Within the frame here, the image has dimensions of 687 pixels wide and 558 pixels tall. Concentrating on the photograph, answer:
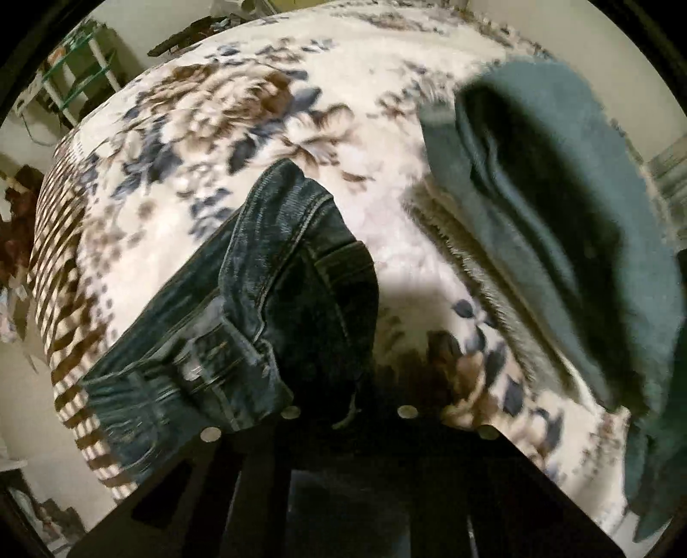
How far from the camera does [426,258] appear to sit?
24.3 cm

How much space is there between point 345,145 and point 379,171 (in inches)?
1.91

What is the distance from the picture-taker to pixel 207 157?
0.794 feet

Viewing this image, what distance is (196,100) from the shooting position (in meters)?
0.259

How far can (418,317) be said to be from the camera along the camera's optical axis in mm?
234

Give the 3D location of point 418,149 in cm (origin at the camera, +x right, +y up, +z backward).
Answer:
(8.4, 16.3, -26.4)

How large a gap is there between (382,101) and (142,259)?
1.121ft

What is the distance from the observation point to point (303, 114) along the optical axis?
261mm

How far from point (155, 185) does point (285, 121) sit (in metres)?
0.172

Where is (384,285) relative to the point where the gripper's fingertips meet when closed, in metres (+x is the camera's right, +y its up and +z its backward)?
(0.035, 0.040, -0.105)

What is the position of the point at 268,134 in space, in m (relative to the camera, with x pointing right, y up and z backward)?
(-0.088, 0.179, -0.253)

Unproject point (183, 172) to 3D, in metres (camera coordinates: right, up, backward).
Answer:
(-0.184, 0.135, -0.237)

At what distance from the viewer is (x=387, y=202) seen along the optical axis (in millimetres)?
249

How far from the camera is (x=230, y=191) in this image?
23.5cm

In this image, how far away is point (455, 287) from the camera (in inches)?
9.49

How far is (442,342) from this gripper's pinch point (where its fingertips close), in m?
0.137

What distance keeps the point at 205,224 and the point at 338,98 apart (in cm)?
22.5

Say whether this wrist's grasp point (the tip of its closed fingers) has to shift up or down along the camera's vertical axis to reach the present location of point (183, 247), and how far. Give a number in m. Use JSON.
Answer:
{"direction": "up", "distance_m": 0.077}

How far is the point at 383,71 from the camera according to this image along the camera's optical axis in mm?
291

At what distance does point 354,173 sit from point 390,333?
0.162m

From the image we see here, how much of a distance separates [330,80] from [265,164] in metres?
0.173

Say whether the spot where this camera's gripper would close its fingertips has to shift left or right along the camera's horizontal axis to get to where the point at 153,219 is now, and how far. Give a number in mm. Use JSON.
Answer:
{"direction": "left", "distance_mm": 210}
